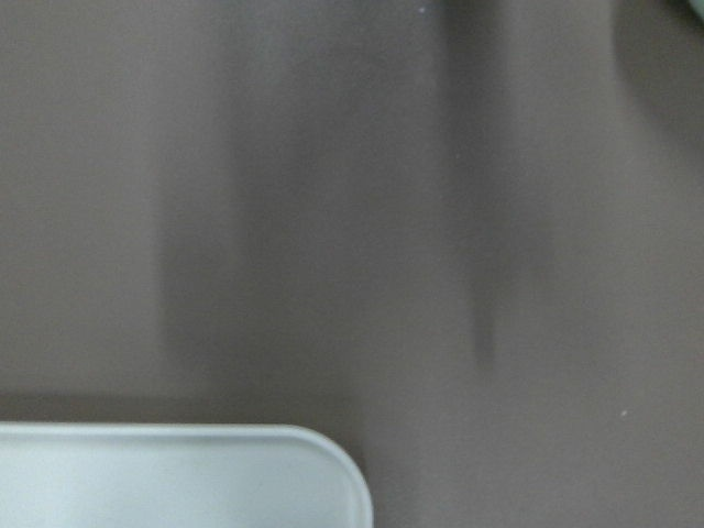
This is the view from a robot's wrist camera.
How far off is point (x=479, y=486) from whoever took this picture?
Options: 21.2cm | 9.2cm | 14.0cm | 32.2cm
21.2cm
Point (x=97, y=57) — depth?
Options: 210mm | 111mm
210mm
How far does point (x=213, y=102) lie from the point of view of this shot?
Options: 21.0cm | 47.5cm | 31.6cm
21.0cm
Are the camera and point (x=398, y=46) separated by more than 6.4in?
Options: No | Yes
Yes
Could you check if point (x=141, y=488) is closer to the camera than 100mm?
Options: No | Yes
No
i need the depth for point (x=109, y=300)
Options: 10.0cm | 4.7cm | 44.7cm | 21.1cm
21.1cm
